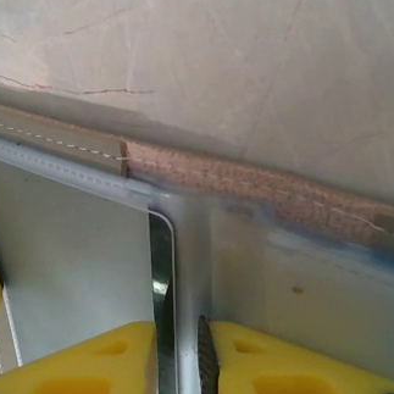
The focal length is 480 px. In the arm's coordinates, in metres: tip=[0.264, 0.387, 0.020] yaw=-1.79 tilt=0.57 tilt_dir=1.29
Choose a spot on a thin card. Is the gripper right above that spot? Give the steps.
Thin card: at (163, 287)
Spot straight below the gripper: (183, 342)
Gap right in the picture: about -0.004 m
Gap up in the picture: about 0.011 m
Picture right, in the arm's axes = (cos(yaw), sin(yaw)) = (cos(-1.79), sin(-1.79)) = (-0.217, -0.976)
Picture up, in the arm's axes = (-sin(yaw), cos(yaw)) = (0.976, -0.217)
Move = gap right * picture right + gap up * picture up = -0.004 * (-0.217, -0.976) + 0.011 * (0.976, -0.217) = (0.012, 0.002) m
Target = tip + move = (0.264, 0.387) + (0.012, 0.002) = (0.276, 0.389) m
Distance to move = sqrt(0.012^2 + 0.002^2) = 0.012 m
Lined up (within 0.02 m)? 0.012 < 0.02, so yes
